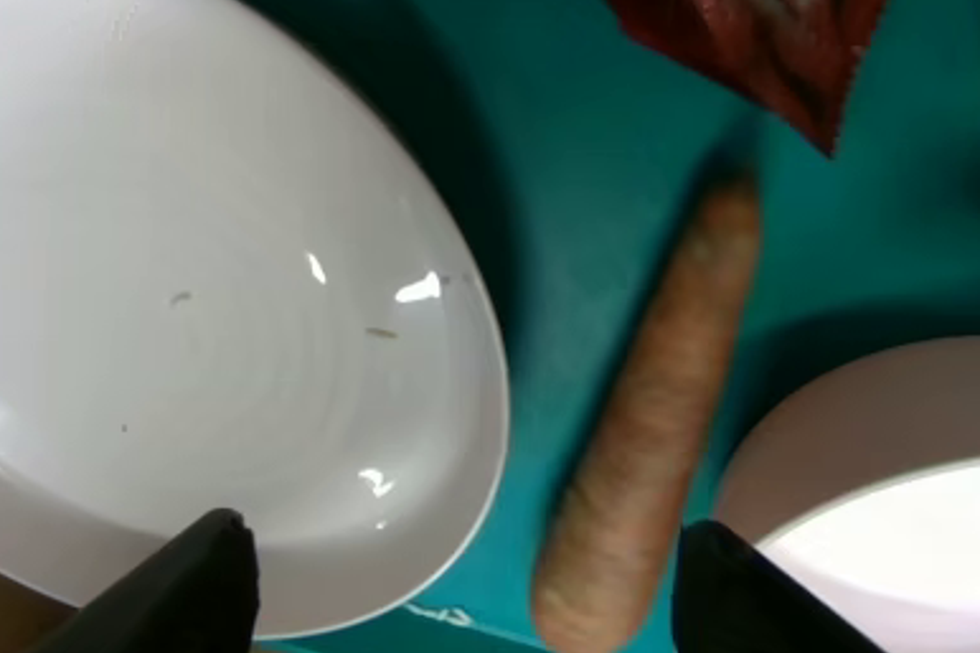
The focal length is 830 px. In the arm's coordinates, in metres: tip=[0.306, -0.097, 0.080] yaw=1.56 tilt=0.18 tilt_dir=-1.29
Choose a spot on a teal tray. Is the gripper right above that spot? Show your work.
Teal tray: at (557, 128)
Going straight down, the gripper lands at: (535, 230)
Error right in the picture: about 0.003 m
Error up in the picture: about 0.022 m
Picture right, in the arm's axes = (cos(yaw), sin(yaw)) = (cos(1.56), sin(1.56)) = (0.011, 1.000)
Picture up, in the arm's axes = (-sin(yaw), cos(yaw)) = (-1.000, 0.011)
Move = error right * picture right + error up * picture up = 0.003 * (0.011, 1.000) + 0.022 * (-1.000, 0.011) = (-0.022, 0.003) m
Target = tip + move = (0.306, -0.097) + (-0.022, 0.003) = (0.284, -0.094) m
Length of the move = sqrt((-0.022)^2 + 0.003^2) = 0.022 m
Lined up (within 0.02 m)? 0.022 >= 0.02, so no
